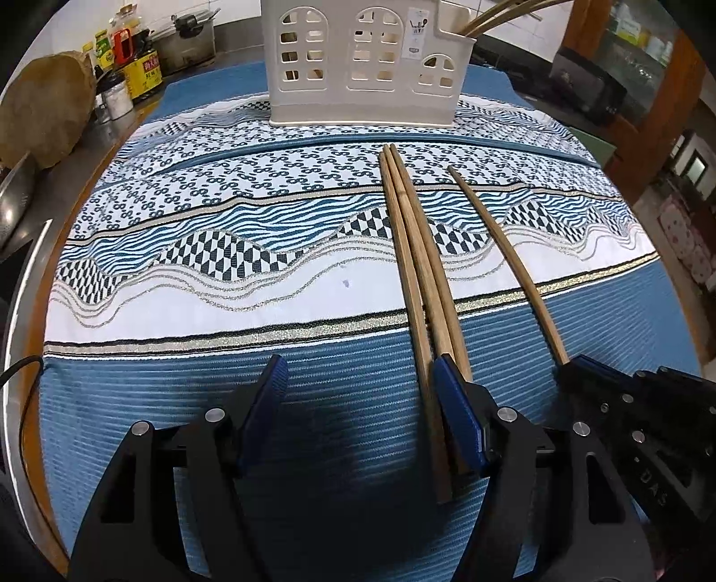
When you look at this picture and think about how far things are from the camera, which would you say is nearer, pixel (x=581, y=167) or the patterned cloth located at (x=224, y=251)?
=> The patterned cloth located at (x=224, y=251).
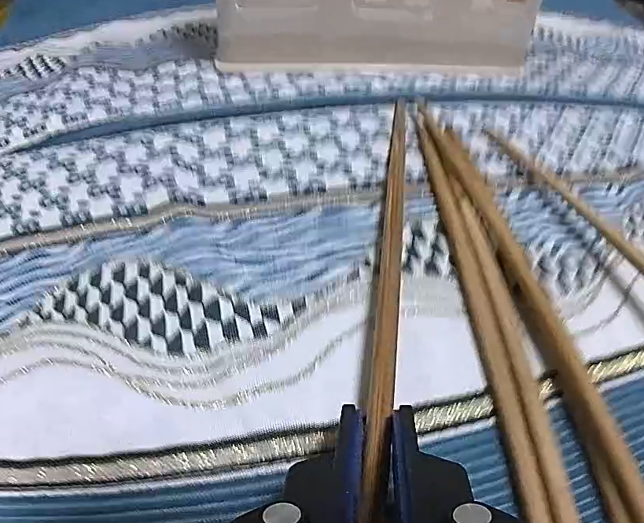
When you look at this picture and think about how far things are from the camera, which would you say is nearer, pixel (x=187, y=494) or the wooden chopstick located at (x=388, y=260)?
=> Pixel (x=187, y=494).
